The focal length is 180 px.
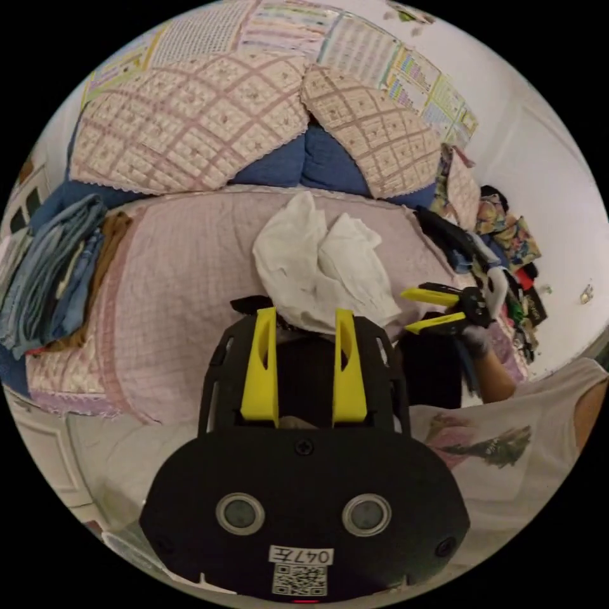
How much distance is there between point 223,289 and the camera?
13.68 inches

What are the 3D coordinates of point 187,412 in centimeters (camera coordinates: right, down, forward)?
(-19.8, 17.4, 22.7)

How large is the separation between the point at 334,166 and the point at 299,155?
16.3 centimetres

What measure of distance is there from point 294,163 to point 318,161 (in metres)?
0.11

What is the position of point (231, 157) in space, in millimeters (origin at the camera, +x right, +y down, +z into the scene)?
(-260, -524, 449)

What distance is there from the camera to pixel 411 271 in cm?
58.6

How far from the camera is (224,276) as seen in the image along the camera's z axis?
14.27 inches

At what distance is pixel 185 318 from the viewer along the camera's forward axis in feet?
0.98

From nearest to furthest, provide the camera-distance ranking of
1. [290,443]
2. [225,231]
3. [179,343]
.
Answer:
[290,443]
[179,343]
[225,231]

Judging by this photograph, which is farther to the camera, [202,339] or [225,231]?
[225,231]

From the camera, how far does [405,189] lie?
31.14 inches

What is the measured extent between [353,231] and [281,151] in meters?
0.43

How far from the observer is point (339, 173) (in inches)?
26.23

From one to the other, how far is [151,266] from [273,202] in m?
0.44

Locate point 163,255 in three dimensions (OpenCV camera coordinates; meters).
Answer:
(-0.352, -0.129, 0.342)

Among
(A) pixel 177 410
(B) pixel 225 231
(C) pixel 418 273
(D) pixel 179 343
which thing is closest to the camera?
(A) pixel 177 410

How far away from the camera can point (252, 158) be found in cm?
48.7

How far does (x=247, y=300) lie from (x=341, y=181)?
2.421ft

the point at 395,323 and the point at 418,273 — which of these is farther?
the point at 418,273

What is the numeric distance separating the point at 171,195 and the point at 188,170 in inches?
4.48

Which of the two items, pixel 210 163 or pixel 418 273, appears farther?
pixel 418 273

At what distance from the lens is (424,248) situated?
73.2 cm

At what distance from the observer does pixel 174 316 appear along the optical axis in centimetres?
29.3
